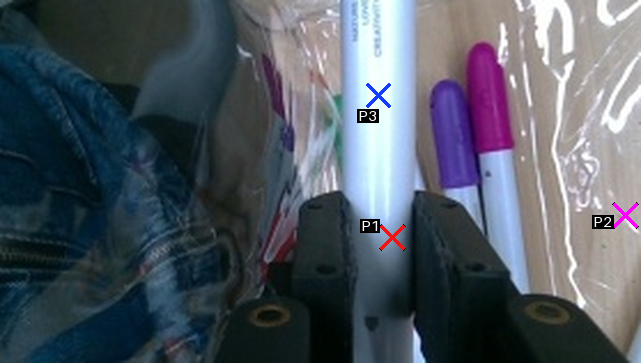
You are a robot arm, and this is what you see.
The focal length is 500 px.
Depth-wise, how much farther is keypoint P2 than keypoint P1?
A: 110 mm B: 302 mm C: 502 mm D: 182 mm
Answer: A
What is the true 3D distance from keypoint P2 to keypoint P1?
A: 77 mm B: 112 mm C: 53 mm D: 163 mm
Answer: D
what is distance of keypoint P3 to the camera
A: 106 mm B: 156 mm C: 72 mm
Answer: A
